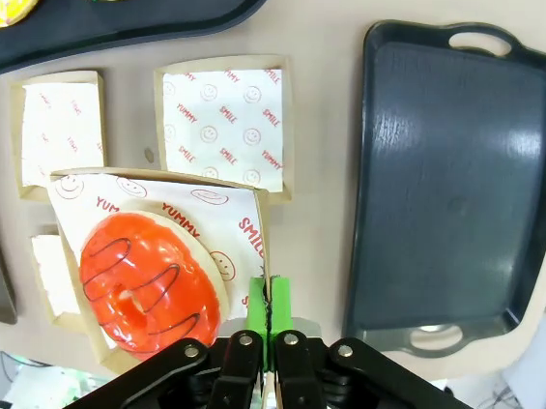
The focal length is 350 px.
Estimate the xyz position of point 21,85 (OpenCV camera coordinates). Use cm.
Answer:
(-30.9, -14.7, 33.7)

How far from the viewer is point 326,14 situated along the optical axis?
320 millimetres

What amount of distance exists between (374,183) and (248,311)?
27.9cm

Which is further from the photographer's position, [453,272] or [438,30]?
[453,272]

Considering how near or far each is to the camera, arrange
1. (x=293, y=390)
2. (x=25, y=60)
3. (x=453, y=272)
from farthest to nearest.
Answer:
1. (x=453, y=272)
2. (x=25, y=60)
3. (x=293, y=390)

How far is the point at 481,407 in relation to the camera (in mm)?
1736

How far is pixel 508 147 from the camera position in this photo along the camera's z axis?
355 mm

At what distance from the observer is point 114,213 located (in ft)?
0.50

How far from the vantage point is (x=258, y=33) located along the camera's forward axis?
32.7 cm

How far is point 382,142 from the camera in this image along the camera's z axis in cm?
35.6

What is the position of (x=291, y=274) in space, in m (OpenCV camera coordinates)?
(0.022, 0.083, 0.412)

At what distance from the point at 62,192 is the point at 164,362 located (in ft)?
0.35

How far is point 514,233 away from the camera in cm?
39.1

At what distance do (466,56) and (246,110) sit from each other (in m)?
0.25

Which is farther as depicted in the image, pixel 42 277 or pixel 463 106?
pixel 42 277

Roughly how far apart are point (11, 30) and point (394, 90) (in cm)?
46.6

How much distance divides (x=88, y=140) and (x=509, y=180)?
20.00 inches

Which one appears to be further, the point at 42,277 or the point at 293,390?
the point at 42,277

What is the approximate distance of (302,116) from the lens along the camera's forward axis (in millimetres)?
354

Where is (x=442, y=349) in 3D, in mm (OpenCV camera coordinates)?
(236, 200, 420)

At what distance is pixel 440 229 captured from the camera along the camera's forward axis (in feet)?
1.27

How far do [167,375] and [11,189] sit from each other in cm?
43.8

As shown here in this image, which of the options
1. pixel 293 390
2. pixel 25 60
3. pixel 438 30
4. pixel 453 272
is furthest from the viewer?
pixel 453 272
